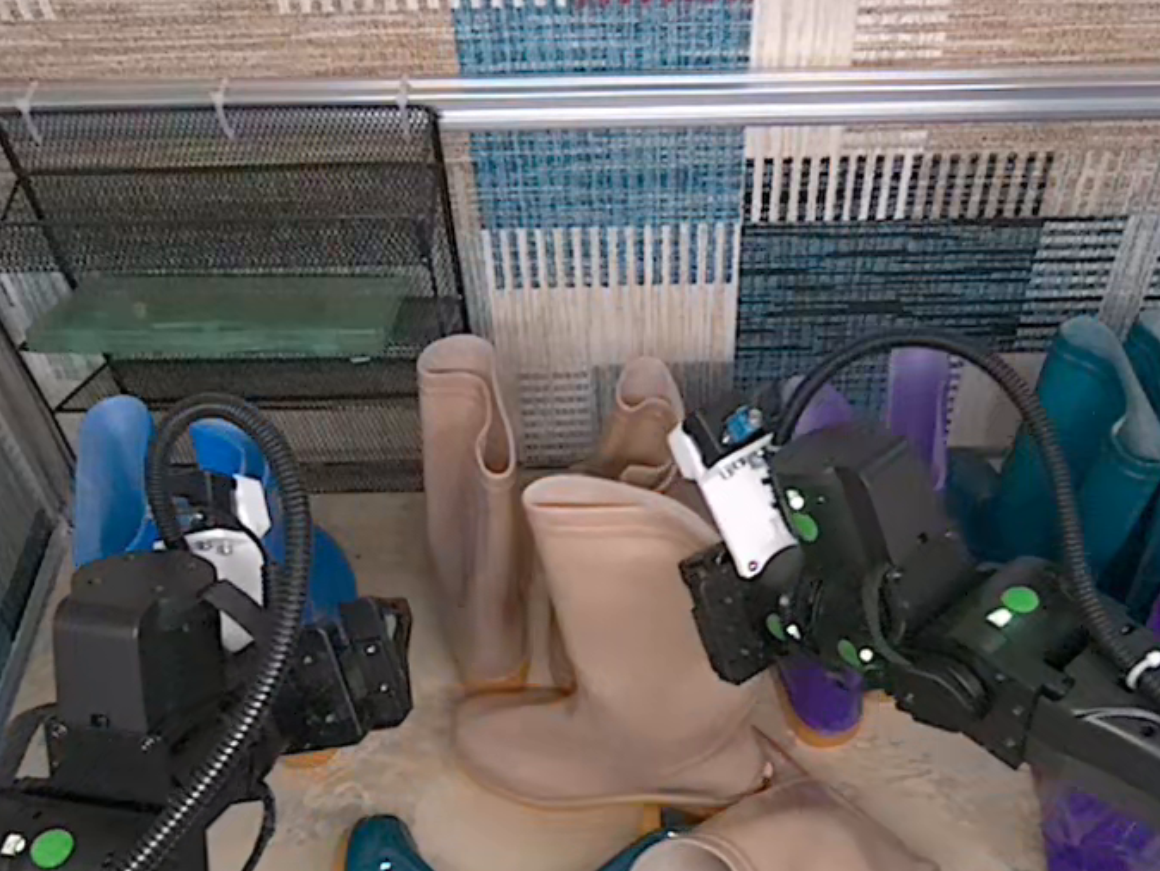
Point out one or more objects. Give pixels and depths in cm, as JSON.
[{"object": "black wire shelf rack", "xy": [307, 272], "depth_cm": 111.2}, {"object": "green pad on shelf", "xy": [93, 315], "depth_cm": 99.7}]
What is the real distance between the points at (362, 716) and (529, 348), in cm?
59.4
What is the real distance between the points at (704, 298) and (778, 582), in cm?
51.7
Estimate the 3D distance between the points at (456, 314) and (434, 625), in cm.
26.1
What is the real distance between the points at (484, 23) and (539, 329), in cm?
27.8
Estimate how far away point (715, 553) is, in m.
0.711
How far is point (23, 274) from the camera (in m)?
1.094
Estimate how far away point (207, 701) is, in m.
0.544
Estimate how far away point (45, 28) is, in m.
0.921
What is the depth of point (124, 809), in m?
0.529
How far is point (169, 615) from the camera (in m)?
0.517
